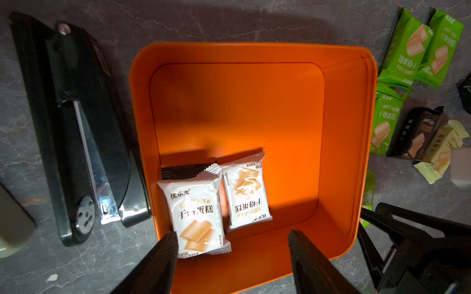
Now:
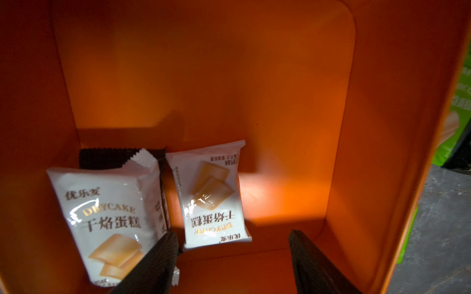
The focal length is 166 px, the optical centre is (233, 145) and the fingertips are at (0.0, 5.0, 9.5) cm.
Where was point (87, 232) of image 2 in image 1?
[180, 219]
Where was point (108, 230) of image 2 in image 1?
[192, 216]
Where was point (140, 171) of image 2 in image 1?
[213, 176]
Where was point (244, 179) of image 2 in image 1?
[265, 176]
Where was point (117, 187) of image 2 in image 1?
[200, 188]
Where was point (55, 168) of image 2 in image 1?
[160, 180]
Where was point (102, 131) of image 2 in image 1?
[175, 155]
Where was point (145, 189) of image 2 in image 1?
[217, 187]
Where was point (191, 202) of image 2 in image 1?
[235, 195]
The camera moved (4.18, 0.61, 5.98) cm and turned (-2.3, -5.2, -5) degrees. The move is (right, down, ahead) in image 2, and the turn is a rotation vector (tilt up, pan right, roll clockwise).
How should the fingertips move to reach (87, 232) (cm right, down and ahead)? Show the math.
In image 1: (180, 219)
Lens distortion: small
Without the rotation = (180, 219) rotated by (2.3, 5.2, 5) degrees = (191, 205)
Shift in x = 191 - 87 = 104 px
Pixels from centre = 191 - 233 = -42 px
Depth = (focal length * move right - pixels from centre * move ahead) / shift = (166 * 4.18 - (-42) * 5.98) / 104 = (693.88 - (-251.16)) / 104 = 945.04 / 104 = 9.1 cm
Right of the camera ≈ -8.0 cm
Down from the camera ≈ 4.5 cm
From the fingertips = (right, down, depth) - fingertips = (-8.0, 4.5, 9.1) - (0.0, 5.0, 9.5) = (-8.0, -0.5, -0.4) cm
Is that point where the fingertips would close? no
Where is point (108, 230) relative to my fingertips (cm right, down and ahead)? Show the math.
In image 1: (192, 216)
Lens distortion: small
Without the rotation = (192, 216) rotated by (2.3, 5.2, 5) degrees = (203, 204)
Shift in x = 203 - 108 = 95 px
Pixels from centre = 203 - 233 = -30 px
Depth = (focal length * move right - pixels from centre * move ahead) / shift = (166 * 4.18 - (-30) * 5.98) / 95 = (693.88 - (-179.4)) / 95 = 873.28 / 95 = 9.2 cm
Right of the camera ≈ -7.0 cm
Down from the camera ≈ 4.4 cm
From the fingertips = (right, down, depth) - fingertips = (-7.0, 4.4, 9.2) - (0.0, 5.0, 9.5) = (-7.0, -0.6, -0.3) cm
Is that point where the fingertips would close? no
